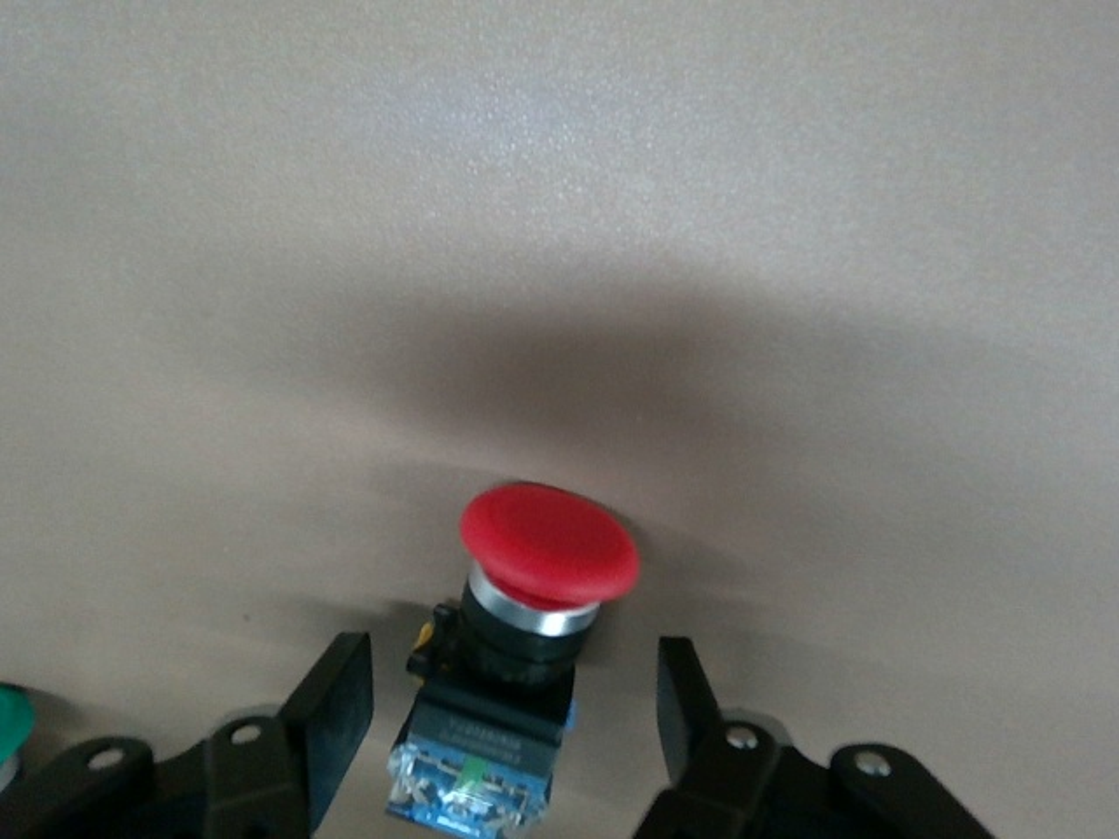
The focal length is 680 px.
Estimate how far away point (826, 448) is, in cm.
15.3
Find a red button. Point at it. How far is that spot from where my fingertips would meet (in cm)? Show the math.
Where the fingertips would meet: pixel (519, 668), depth ≈ 16.4 cm
Red button: pixel (546, 542), depth ≈ 14.3 cm
Ahead = object depth − fingertip depth = 14.3 − 16.4 = -2.1 cm
Right of the fingertips ≈ 0.7 cm
Down from the fingertips ≈ -3.4 cm
Total distance = √(ahead² + right² + down²) = √((-2.1)² + 0.7² + (-3.4)²) = 4.1 cm
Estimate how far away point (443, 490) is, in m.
0.16
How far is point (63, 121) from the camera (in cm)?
14.8
